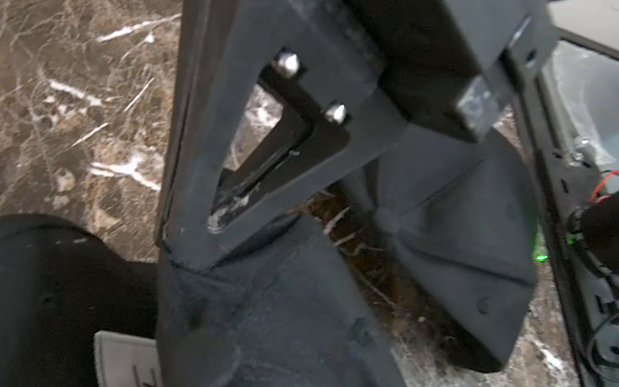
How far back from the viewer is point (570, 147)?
49.0 cm

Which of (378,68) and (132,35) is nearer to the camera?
(378,68)

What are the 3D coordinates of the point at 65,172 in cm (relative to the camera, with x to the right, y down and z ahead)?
(-16.0, -1.3, 26.0)

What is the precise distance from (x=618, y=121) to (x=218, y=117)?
57.3 centimetres

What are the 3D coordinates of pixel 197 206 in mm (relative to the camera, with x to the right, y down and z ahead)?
(-33, 4, 122)

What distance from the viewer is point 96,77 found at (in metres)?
0.307

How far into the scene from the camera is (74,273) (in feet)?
0.538

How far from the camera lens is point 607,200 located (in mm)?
393

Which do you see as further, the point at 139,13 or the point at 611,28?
the point at 611,28

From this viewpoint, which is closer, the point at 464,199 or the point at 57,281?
the point at 57,281

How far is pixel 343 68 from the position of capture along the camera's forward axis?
0.393ft

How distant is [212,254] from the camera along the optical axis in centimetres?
13.0

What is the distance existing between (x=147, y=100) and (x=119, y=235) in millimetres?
109

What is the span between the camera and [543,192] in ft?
1.450

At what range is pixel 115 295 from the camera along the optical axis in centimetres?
17.2

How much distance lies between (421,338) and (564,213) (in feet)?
0.670

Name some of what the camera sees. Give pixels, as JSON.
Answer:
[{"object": "held black cap", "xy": [270, 346]}]
